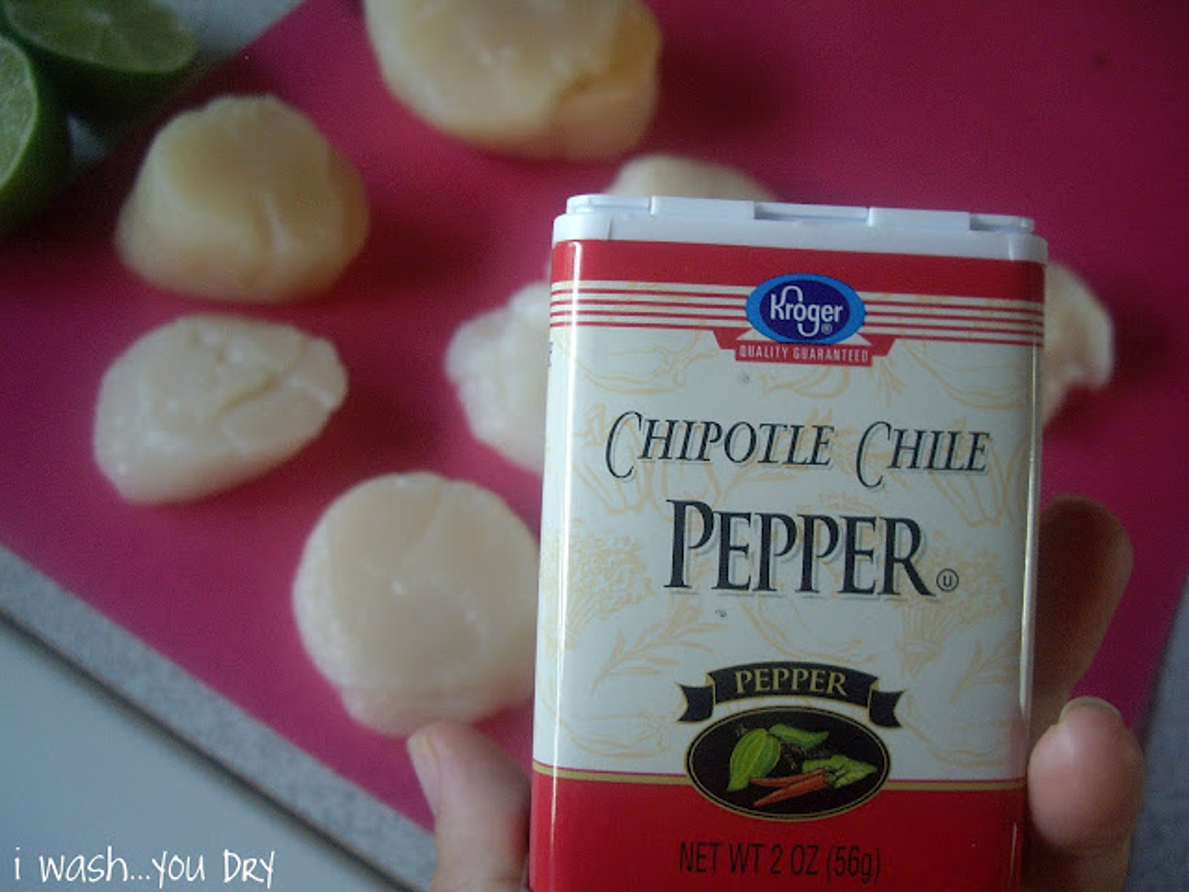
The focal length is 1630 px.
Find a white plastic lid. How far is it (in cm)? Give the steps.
Position in the image: (799, 225)
Opposite edges: (558, 218), (1045, 244)
Size in the image = sqrt((1045 - 558)^2 + (244 - 218)^2) = 488 px
True size: about 5.7 cm
Depth = focal length * true size / size in the image = 1630 * 5.7 / 488 = 19.0 cm
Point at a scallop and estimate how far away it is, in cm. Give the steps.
Position in the image: (418, 601)
Opposite edges: (381, 476), (459, 720)
Size in the image = sqrt((459 - 381)^2 + (720 - 476)^2) = 256 px
True size: about 4.2 cm
Depth = focal length * true size / size in the image = 1630 * 4.2 / 256 = 26.7 cm
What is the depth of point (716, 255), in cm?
19.1
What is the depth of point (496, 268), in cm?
29.7
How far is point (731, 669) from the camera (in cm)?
19.1
